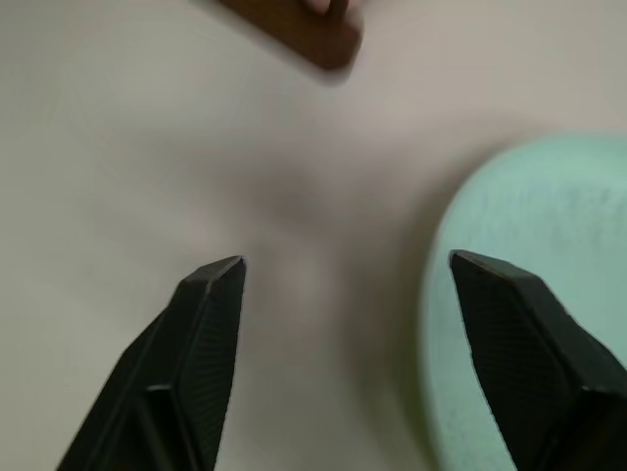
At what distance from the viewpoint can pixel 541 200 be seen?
0.178m

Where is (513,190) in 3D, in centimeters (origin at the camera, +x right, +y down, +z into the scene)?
(9.2, -2.0, 17.1)

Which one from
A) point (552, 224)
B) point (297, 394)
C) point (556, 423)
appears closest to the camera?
point (556, 423)

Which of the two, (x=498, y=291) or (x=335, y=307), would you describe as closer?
(x=498, y=291)

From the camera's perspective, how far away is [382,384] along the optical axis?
0.455ft

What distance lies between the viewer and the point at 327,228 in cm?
16.2

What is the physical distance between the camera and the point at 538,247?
16.9 centimetres

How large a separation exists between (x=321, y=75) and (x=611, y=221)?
0.518 feet

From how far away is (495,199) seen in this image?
167 mm

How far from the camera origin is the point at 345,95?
19.1 cm

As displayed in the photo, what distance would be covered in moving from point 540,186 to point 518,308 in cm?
13.3

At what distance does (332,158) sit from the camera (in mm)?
176

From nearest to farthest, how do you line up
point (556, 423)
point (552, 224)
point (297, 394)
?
point (556, 423) → point (297, 394) → point (552, 224)

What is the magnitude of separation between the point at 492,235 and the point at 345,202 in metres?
0.064

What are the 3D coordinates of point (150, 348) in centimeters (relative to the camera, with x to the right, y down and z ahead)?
(-2.6, 1.9, 6.3)

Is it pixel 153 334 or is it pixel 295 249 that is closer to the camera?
pixel 153 334

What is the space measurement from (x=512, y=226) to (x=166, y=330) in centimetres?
15.5

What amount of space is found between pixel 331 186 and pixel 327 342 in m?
0.067

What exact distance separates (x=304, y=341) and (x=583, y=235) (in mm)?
140

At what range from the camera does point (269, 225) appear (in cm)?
15.8

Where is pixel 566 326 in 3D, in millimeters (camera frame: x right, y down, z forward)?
(44, 15, 65)

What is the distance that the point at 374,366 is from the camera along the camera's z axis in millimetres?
141

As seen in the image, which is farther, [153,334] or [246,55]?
[246,55]
